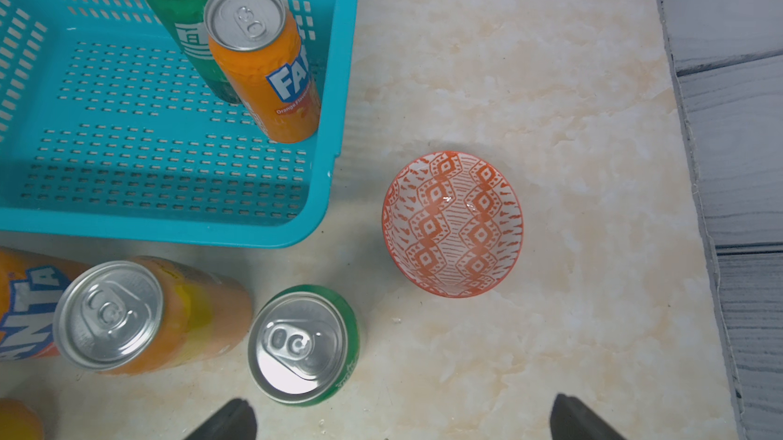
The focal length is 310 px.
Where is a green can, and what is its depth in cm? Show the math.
Pixel: (303, 332)
Edges: (249, 338), (359, 352)
Apparent size = sqrt((359 - 249)^2 + (352 - 338)^2) = 111 px
Physical size: about 6.1 cm
Depth = focal length * physical size / apparent size = 310 * 6.1 / 111 = 17.0 cm
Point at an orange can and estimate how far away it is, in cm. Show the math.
Pixel: (257, 47)
Edges: (231, 84), (301, 39)
Apparent size = sqrt((301 - 231)^2 + (84 - 39)^2) = 83 px
Physical size: about 5.9 cm
Depth = focal length * physical size / apparent size = 310 * 5.9 / 83 = 22.0 cm
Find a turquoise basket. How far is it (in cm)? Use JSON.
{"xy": [105, 147], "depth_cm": 30.3}
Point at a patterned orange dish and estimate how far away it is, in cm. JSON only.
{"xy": [452, 213], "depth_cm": 29.9}
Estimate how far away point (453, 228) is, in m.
0.297
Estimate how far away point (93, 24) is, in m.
0.328
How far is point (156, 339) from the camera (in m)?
0.169
